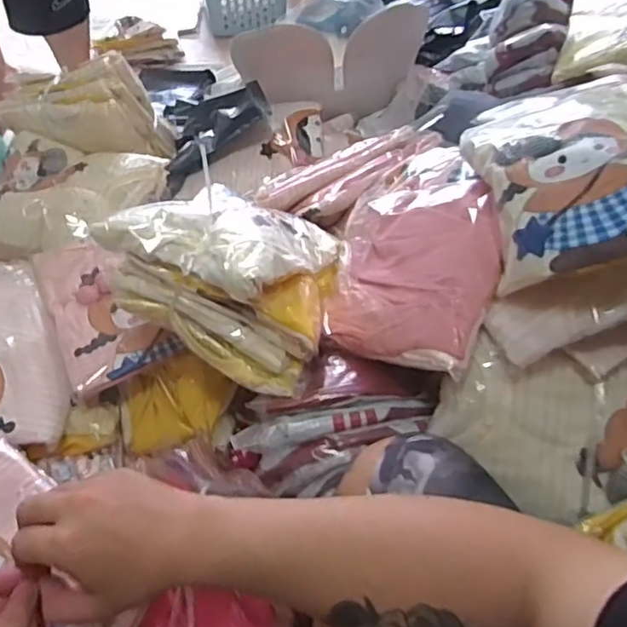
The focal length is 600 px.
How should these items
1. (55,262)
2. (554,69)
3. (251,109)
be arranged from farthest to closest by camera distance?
(251,109) > (554,69) > (55,262)

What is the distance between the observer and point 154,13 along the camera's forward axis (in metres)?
1.948

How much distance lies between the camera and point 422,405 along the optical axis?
63.6 cm

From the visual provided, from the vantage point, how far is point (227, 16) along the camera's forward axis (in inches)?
66.35

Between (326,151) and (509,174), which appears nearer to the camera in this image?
(509,174)

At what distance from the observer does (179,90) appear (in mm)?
1470

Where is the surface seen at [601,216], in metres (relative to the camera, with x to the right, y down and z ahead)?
(0.229, -0.080, 0.485)

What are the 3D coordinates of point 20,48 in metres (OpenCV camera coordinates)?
(-0.917, -0.827, 1.731)

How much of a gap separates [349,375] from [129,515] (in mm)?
268

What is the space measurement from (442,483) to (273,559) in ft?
0.491

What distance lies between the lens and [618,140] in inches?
20.03

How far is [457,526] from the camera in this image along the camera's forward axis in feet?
1.394

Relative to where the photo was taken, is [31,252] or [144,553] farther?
[31,252]

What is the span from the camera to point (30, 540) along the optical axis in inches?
17.15

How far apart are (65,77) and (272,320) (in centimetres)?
69.9

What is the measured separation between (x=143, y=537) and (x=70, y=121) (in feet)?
2.552

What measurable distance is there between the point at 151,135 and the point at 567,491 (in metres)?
0.889

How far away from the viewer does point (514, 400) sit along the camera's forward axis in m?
0.581

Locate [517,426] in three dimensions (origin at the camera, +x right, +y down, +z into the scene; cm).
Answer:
(18.5, 9.8, 58.0)

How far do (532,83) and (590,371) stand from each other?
2.009 feet

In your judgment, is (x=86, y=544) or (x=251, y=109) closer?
(x=86, y=544)

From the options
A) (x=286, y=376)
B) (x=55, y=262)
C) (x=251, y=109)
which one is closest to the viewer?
(x=286, y=376)

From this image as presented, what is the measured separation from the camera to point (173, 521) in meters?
0.448
